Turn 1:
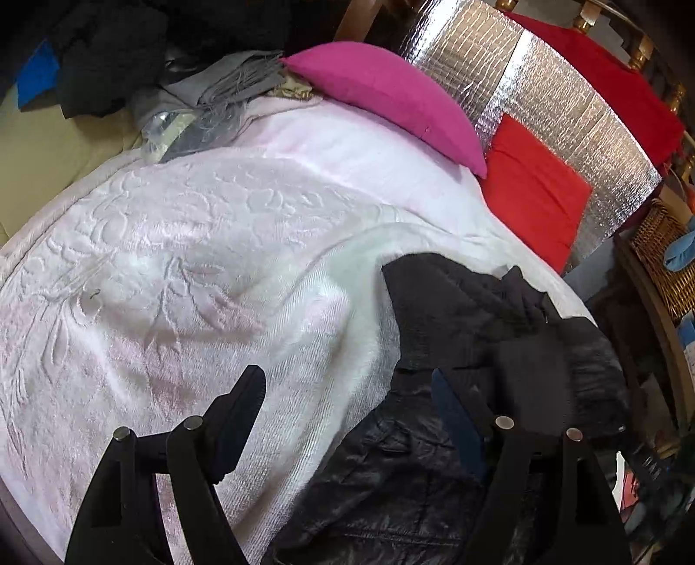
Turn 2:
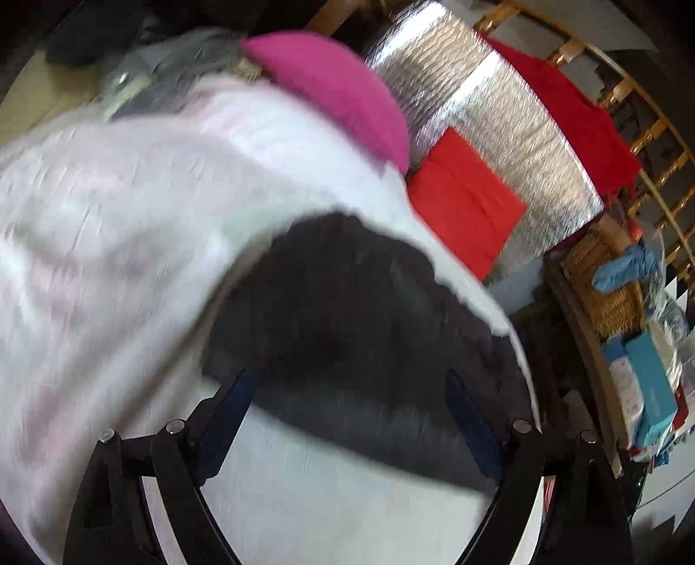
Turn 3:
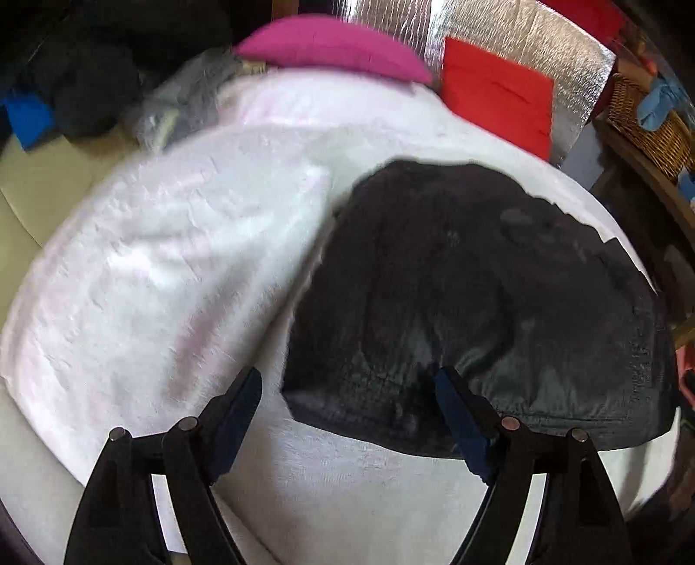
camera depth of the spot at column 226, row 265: 20 cm
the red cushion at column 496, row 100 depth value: 51 cm
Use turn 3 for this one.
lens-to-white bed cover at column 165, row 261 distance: 20 cm
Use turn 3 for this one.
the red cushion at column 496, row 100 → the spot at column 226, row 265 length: 82 cm
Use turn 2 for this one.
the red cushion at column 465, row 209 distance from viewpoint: 70 cm
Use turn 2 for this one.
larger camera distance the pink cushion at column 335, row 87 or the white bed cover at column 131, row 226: the pink cushion
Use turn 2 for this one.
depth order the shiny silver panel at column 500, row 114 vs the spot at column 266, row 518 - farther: the shiny silver panel at column 500, row 114
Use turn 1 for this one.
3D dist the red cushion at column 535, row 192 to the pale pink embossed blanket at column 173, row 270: 82 cm
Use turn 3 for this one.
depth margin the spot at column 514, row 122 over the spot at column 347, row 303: 39 cm
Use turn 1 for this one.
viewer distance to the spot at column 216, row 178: 29 cm
